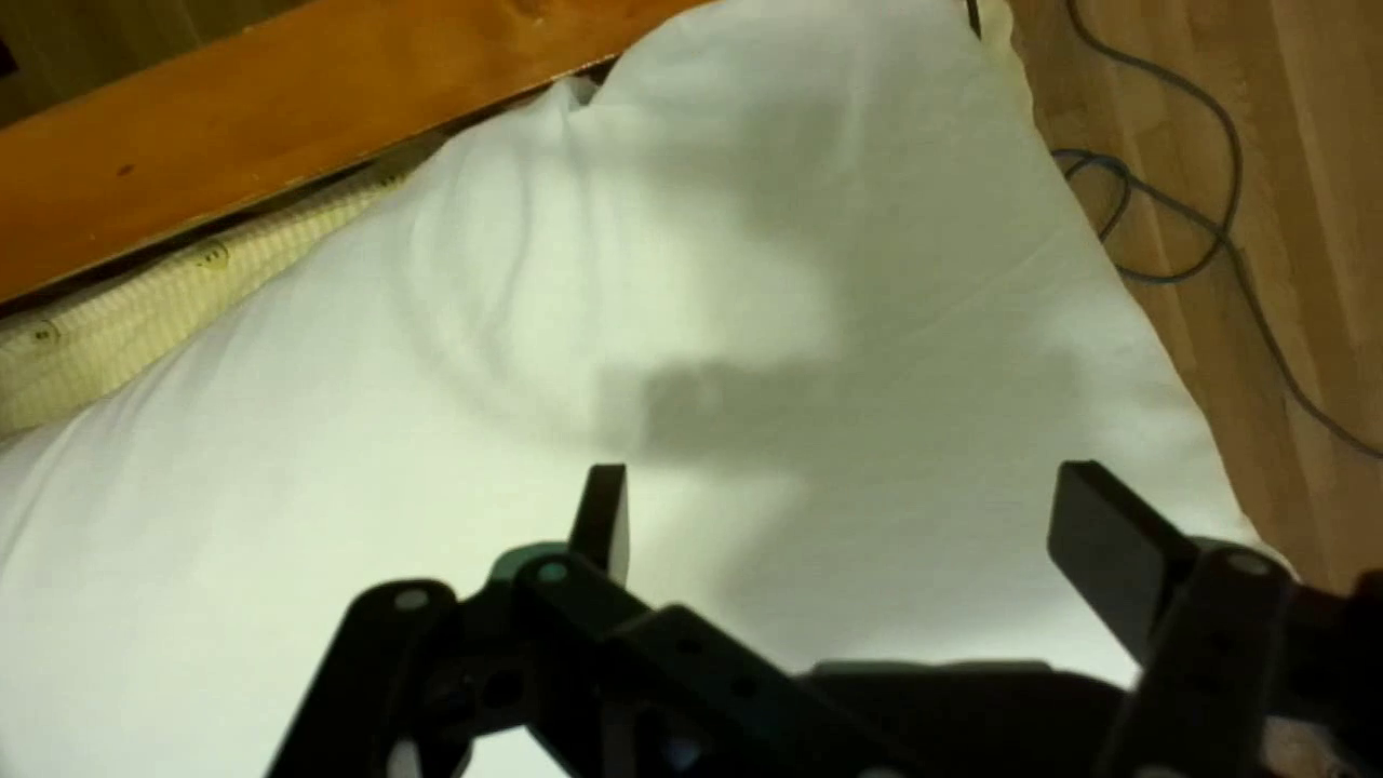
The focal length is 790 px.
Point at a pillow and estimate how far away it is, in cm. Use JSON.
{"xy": [737, 277], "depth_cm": 26.9}
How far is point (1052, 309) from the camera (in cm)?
30.6
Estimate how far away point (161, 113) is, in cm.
34.4
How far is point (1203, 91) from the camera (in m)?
1.210
